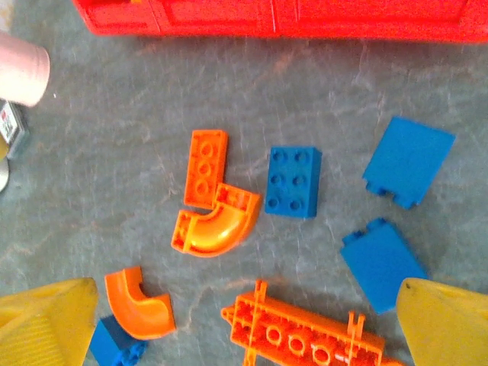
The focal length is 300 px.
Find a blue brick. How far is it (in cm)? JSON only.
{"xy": [412, 150], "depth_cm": 15.6}
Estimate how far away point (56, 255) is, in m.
0.38
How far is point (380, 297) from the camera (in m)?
0.16
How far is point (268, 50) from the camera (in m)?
0.24
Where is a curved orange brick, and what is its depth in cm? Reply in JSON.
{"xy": [145, 316], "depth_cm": 27.2}
